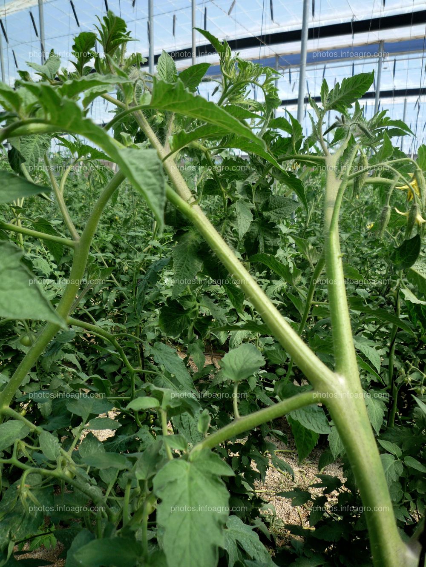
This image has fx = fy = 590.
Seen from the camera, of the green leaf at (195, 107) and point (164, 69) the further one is point (164, 69).
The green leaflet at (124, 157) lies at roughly 34.7 cm from the camera.
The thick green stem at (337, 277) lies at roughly 51.3 cm from the camera.
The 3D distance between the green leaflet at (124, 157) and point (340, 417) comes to 24.5 cm.
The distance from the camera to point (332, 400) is 44.2 cm.
